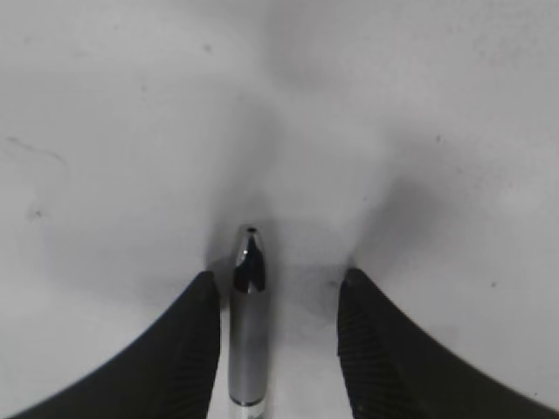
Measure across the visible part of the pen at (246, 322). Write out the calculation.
Physical size ≈ 1.0 cm
Edge pixels: (230, 322), (267, 323)
Size in pixels = √((267 − 230)² + (323 − 322)²) = 37 px
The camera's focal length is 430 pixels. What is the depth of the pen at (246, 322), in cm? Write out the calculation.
Distance from the camera = focal length × physical size / size in pixels = 430 × 1.0 / 37 = 11.6 cm
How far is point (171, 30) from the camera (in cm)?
9.4
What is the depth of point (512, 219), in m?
0.110
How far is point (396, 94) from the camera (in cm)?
9.8
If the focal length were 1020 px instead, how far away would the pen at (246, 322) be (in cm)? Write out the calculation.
Distance from the camera = focal length × physical size / size in pixels = 1020 × 1.0 / 37 = 27.6 cm
